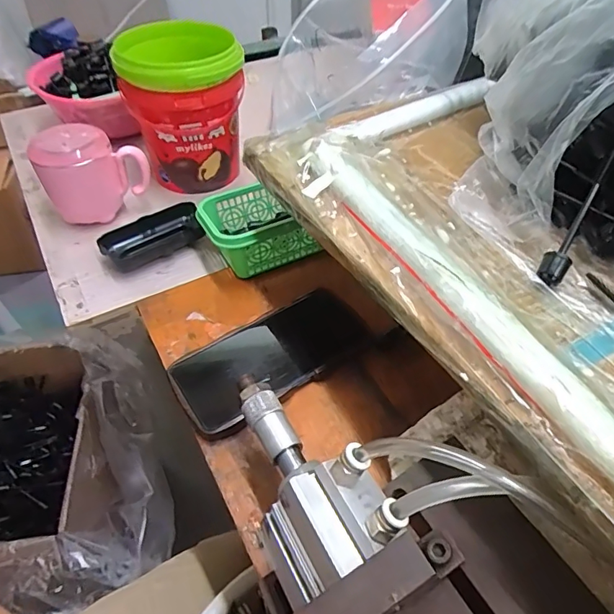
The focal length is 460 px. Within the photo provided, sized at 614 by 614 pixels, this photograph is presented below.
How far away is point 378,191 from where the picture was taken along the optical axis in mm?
313

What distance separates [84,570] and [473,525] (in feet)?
1.680

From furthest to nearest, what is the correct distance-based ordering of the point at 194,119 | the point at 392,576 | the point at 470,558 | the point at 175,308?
the point at 194,119 > the point at 175,308 > the point at 470,558 > the point at 392,576

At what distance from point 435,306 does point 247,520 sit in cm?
19.2

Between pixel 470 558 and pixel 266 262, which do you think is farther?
pixel 266 262

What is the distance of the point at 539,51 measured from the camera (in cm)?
25.7

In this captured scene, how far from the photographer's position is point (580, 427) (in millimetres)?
193

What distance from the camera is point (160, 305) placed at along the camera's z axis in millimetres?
440

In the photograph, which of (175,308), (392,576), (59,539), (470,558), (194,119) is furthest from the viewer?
(59,539)

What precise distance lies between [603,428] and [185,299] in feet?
1.163

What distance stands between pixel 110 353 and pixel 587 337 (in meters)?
0.656

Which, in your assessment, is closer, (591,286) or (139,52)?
(591,286)

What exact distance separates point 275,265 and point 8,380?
587 millimetres

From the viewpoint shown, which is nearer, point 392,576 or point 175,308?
point 392,576

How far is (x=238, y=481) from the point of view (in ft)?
1.079

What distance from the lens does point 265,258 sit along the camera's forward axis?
0.454 metres

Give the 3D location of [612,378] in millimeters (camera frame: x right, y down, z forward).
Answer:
(149, 35, 225)

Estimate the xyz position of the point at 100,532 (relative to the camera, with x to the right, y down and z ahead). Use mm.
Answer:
(-267, 291, 595)

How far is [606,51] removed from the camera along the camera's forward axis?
228 mm

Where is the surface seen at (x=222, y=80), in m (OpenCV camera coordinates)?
(-0.088, -0.236, 0.481)

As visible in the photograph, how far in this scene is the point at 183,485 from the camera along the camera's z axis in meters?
1.001

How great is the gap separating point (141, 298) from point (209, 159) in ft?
0.619

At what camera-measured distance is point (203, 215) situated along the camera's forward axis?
44.9 cm
